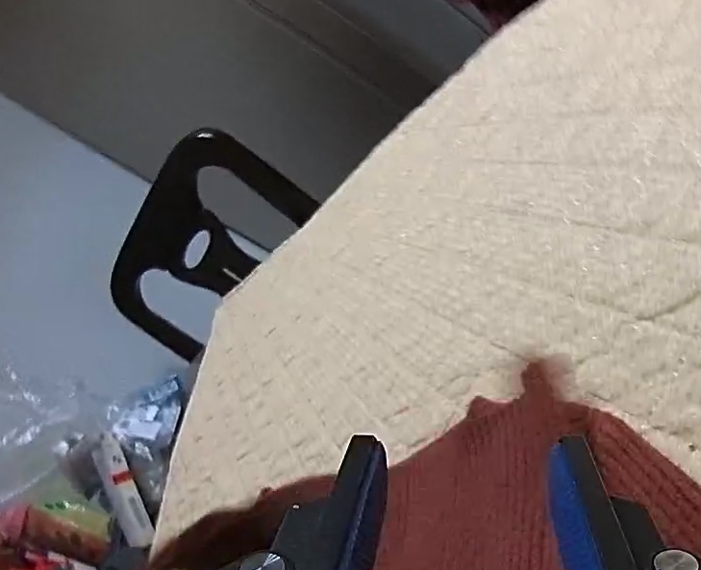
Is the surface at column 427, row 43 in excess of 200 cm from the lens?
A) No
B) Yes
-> A)
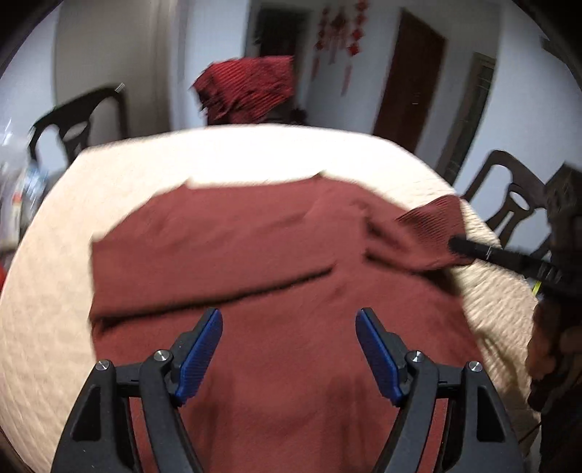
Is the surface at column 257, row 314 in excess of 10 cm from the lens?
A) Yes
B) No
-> A)
